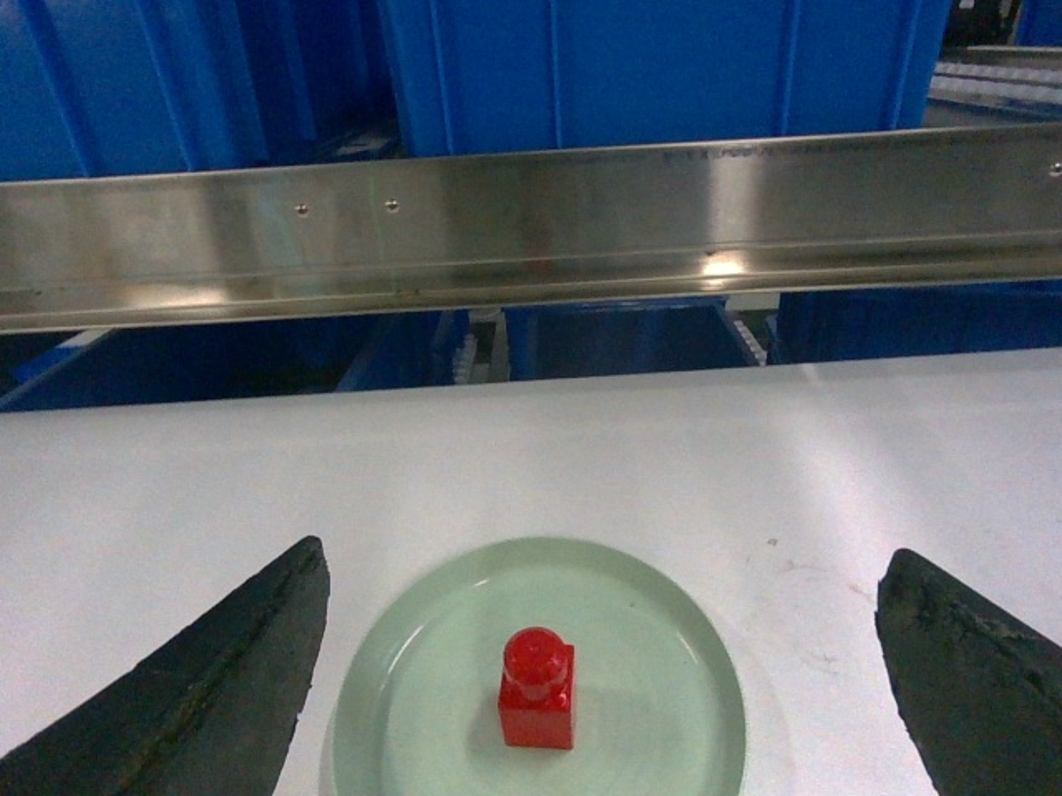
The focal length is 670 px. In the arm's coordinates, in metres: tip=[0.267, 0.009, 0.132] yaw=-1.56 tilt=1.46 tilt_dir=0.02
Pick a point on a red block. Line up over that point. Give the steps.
Red block: at (535, 687)
Spot straight below the gripper: below the picture
Gap right in the picture ~ -0.022 m
Gap up in the picture ~ 0.083 m
Picture right, in the arm's axes = (cos(yaw), sin(yaw)) = (cos(-1.56), sin(-1.56)) = (0.011, -1.000)
Picture up, in the arm's axes = (-sin(yaw), cos(yaw)) = (1.000, 0.011)
Move = gap right * picture right + gap up * picture up = -0.022 * (0.011, -1.000) + 0.083 * (1.000, 0.011) = (0.083, 0.023) m
Target = tip + move = (0.267, 0.009) + (0.083, 0.023) = (0.350, 0.032) m
Distance to move = sqrt(0.083**2 + 0.023**2) = 0.086 m
Lined up before the move (within 0.02 m)? 0.086 >= 0.02, so no
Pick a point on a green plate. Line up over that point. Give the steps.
Green plate: at (664, 664)
Spot straight below the gripper: below the picture
Gap right in the picture ~ 0.037 m
Gap up in the picture ~ 0.121 m
Picture right, in the arm's axes = (cos(yaw), sin(yaw)) = (cos(-1.56), sin(-1.56)) = (0.011, -1.000)
Picture up, in the arm's axes = (-sin(yaw), cos(yaw)) = (1.000, 0.011)
Move = gap right * picture right + gap up * picture up = 0.037 * (0.011, -1.000) + 0.121 * (1.000, 0.011) = (0.121, -0.036) m
Target = tip + move = (0.267, 0.009) + (0.121, -0.036) = (0.388, -0.027) m
Distance to move = sqrt(0.121**2 + (-0.036)**2) = 0.126 m
Lined up before the move (within 0.02 m)? 0.126 >= 0.02, so no
